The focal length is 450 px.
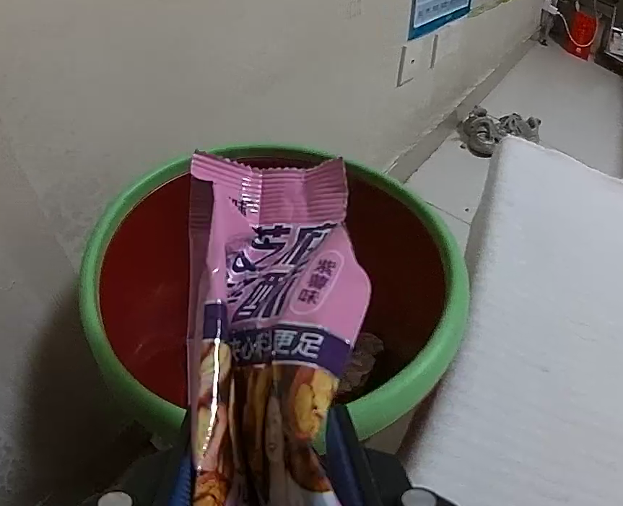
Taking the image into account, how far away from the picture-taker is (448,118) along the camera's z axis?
1.211 metres

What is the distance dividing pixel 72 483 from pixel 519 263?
2.076 feet

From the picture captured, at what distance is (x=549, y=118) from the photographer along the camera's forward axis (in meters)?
1.451

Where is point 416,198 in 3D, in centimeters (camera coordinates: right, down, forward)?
(7.5, -4.0, 30.9)

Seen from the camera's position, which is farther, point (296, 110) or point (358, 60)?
point (358, 60)

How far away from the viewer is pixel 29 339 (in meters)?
0.371

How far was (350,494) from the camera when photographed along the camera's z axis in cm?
7.5

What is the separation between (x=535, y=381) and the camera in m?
0.247

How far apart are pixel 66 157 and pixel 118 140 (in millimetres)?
55

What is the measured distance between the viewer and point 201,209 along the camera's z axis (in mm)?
129

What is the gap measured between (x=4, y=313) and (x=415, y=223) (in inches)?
14.20

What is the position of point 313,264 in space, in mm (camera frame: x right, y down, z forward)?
(1, 3, 110)

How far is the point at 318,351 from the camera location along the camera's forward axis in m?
0.090

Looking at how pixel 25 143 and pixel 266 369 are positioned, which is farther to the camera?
pixel 25 143

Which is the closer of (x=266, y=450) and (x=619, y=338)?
(x=266, y=450)

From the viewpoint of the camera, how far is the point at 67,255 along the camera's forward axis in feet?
1.237

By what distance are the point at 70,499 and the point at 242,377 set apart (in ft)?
2.097

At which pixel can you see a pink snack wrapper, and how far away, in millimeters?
(273,316), 100 millimeters
